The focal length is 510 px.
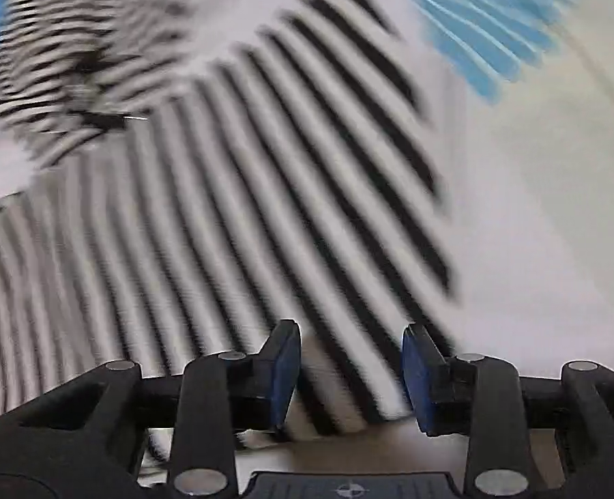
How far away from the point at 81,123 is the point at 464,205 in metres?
0.235

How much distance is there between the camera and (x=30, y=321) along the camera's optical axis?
0.250 metres

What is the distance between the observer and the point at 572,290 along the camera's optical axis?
0.562 feet

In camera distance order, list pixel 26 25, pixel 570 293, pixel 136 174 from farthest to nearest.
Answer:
pixel 26 25
pixel 136 174
pixel 570 293

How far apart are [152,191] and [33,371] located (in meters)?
0.115

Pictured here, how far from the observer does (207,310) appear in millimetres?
218

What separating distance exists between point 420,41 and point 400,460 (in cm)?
19.2

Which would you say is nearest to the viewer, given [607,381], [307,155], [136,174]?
[607,381]

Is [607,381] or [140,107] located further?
[140,107]

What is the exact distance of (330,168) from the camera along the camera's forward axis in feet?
0.739

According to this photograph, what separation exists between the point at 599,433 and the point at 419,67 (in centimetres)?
20.2

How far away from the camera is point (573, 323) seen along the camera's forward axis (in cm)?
16.7

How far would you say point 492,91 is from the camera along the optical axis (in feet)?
0.703

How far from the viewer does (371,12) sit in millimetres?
249

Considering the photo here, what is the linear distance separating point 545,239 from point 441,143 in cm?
6.2

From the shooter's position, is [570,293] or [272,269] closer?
[570,293]

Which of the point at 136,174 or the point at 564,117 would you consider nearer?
the point at 564,117

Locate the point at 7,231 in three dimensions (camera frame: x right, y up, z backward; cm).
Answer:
(-18.5, 0.8, -27.6)

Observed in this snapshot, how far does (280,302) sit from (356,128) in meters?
0.085

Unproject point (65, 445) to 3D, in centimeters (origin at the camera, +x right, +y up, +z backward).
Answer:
(-3.5, -2.8, -6.4)

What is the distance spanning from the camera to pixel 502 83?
0.702 feet

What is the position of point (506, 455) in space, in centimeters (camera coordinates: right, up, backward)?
(2.7, -2.9, -6.3)

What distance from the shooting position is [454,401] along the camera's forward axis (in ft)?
0.294
